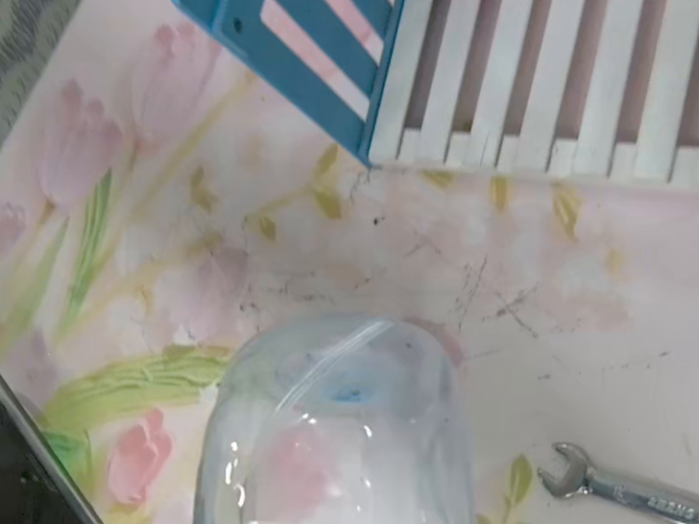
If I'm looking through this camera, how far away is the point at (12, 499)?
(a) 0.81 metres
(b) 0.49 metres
b
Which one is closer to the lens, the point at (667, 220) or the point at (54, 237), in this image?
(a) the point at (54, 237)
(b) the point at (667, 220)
b
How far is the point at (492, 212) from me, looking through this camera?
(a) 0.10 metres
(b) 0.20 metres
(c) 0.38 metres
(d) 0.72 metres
c
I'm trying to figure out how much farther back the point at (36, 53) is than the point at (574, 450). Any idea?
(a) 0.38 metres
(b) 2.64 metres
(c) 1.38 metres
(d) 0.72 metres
a
